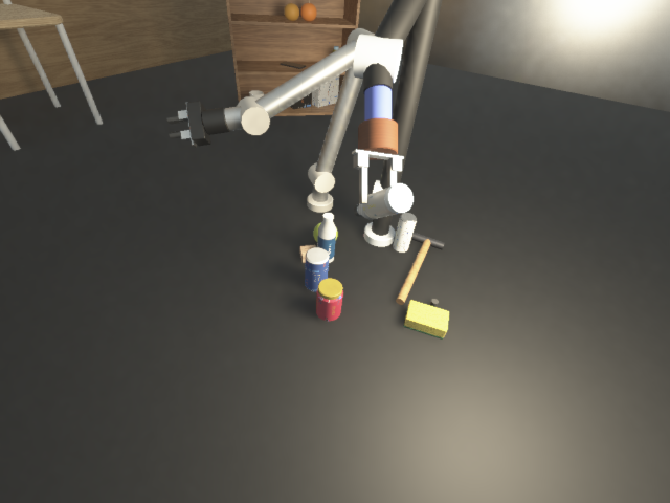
How far away does the bottle at (386, 202) sit from the point where this was shot? (Unit: centimetres)
Answer:
61.3 centimetres
If you measured from the camera, would the can at (404, 232) or the sponge at (426, 320) be closer?
Answer:
the sponge
Check if pixel (305, 213) is closer to camera than the hammer at (417, 264). Return a boolean.
Answer:
false
please estimate depth for pixel (150, 420)
(Unit: centimetres)
Answer:
67.4 centimetres
How far from pixel (52, 103) is pixel (450, 131)? (Unit: centimetres)
Answer:
230.2 centimetres
